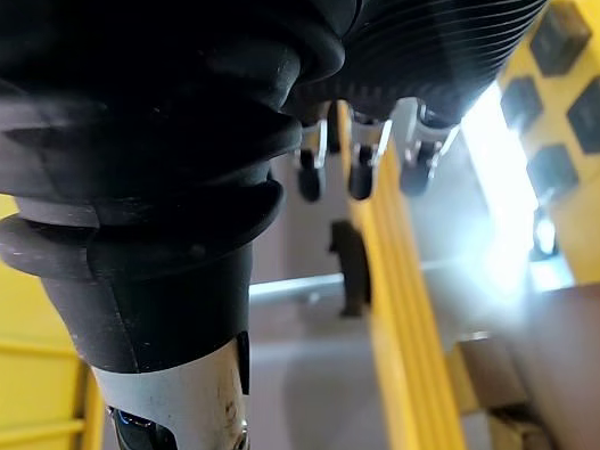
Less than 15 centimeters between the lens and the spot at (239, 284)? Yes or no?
Yes
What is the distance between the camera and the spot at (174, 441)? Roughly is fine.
0.08 meters
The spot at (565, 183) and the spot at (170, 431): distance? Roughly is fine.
0.88 meters
